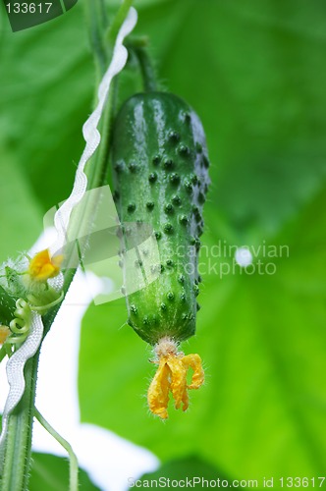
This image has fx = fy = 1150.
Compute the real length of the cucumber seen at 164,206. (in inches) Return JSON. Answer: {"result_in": 3.5}
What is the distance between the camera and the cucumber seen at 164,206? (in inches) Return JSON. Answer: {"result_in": 16.2}
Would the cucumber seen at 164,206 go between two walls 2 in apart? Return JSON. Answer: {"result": true}
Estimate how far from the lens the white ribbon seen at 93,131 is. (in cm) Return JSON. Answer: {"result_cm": 40.5}
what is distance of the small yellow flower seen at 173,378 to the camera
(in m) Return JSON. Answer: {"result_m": 0.379}
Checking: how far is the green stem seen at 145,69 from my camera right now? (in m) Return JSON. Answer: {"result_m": 0.463}
